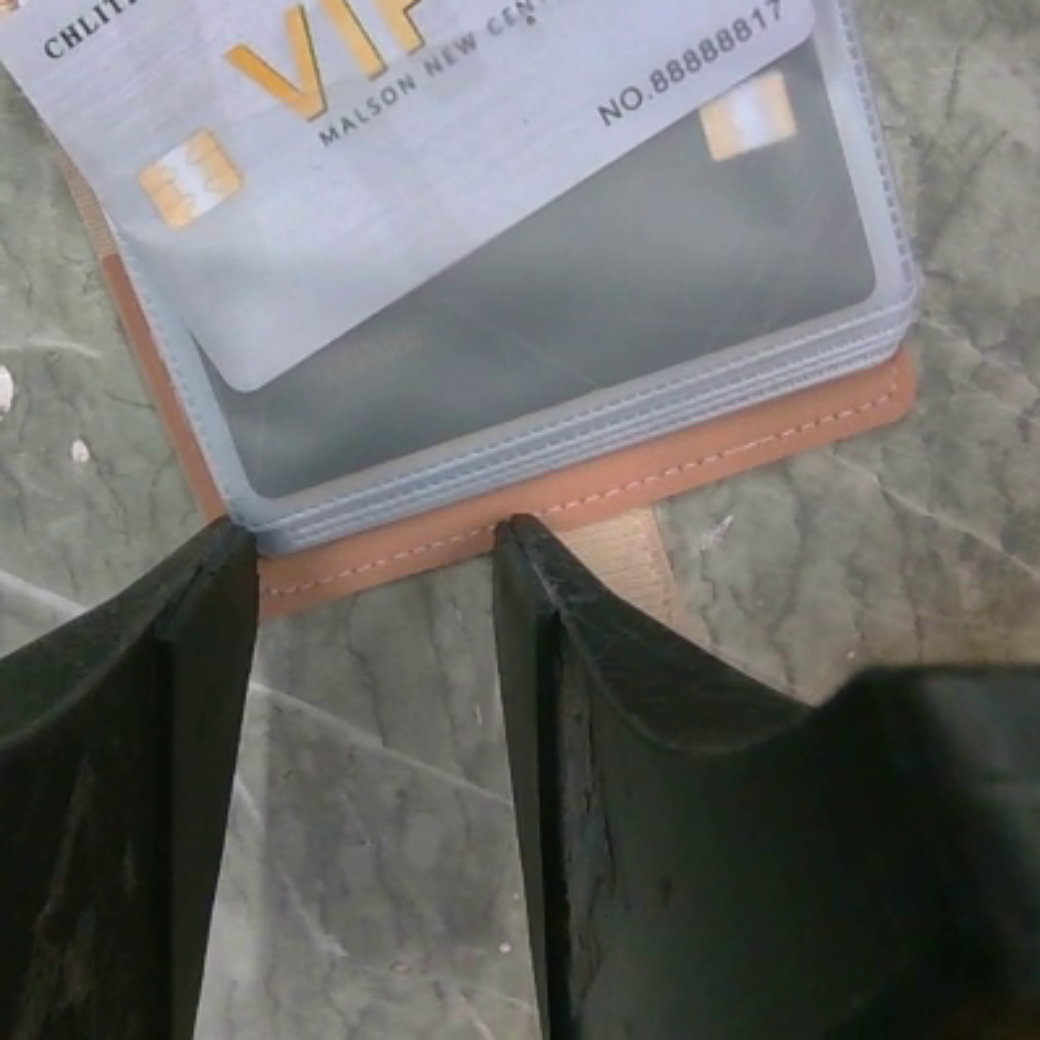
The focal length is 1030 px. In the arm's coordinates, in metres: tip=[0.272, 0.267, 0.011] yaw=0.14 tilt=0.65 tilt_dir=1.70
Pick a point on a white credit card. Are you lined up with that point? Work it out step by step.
White credit card: pixel (344, 58)
Where the gripper would land if lowered vertically: (391, 520)
Offset right in the picture ≈ -0.005 m
Offset up in the picture ≈ 0.062 m
Picture right, in the arm's axes = (cos(yaw), sin(yaw)) = (cos(0.14), sin(0.14)) = (0.990, 0.140)
Picture up, in the arm's axes = (-sin(yaw), cos(yaw)) = (-0.140, 0.990)
Move = offset right × picture right + offset up × picture up = -0.005 × (0.990, 0.140) + 0.062 × (-0.140, 0.990) = (-0.014, 0.061) m
Goal = tip + move = (0.272, 0.267) + (-0.014, 0.061) = (0.258, 0.328) m
Length of the move = √((-0.014)² + 0.061²) = 0.063 m
Lined up (within 0.02 m)? 0.063 ≥ 0.02, so no
